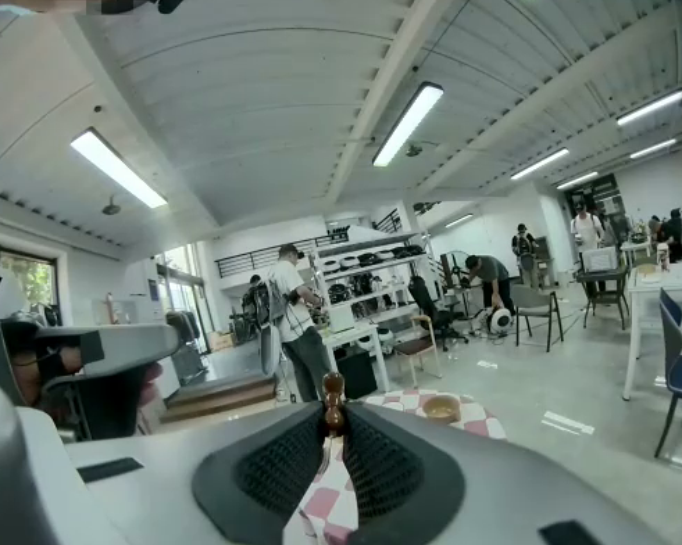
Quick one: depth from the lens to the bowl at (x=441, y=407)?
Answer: 22.2 in
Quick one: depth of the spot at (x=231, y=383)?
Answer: 112.8 in
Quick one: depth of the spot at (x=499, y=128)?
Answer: 87.2 in
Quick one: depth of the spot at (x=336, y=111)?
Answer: 72.0 in
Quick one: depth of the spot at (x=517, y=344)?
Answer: 79.9 in
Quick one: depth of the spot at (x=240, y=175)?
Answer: 93.1 in
